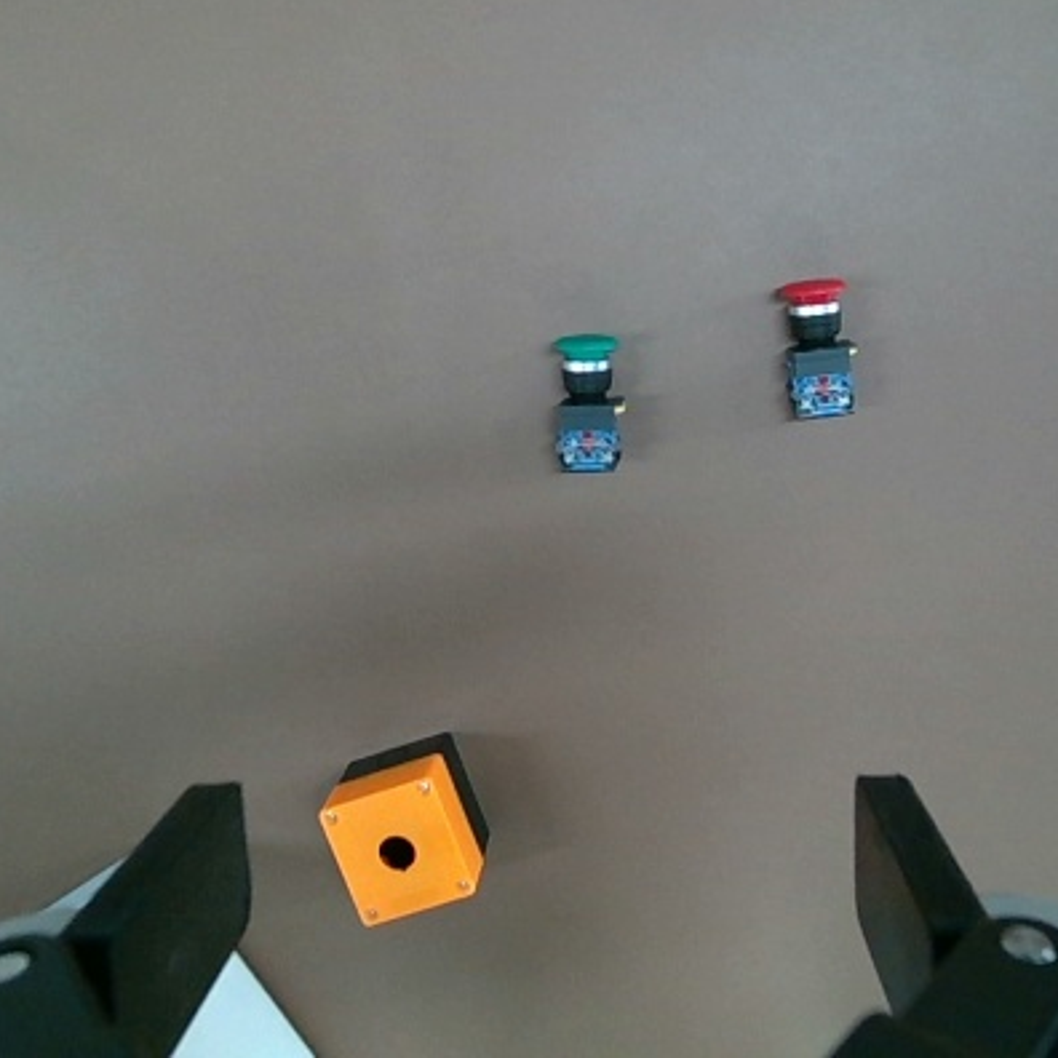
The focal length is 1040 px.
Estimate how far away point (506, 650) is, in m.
0.654
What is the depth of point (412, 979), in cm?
69.0
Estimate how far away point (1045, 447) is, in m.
0.625
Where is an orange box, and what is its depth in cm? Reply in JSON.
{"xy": [404, 818], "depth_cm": 60.9}
